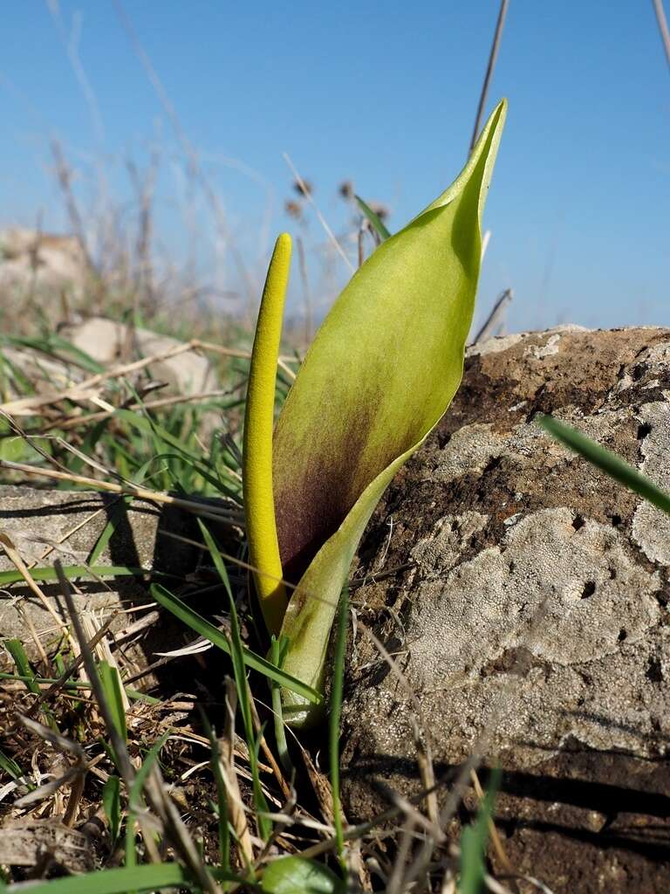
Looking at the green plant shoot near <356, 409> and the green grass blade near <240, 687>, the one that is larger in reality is the green plant shoot.
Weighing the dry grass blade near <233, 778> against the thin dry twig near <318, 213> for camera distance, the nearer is the dry grass blade.
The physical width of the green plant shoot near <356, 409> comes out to 45 millimetres.
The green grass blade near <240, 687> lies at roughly 269 millimetres from the camera.
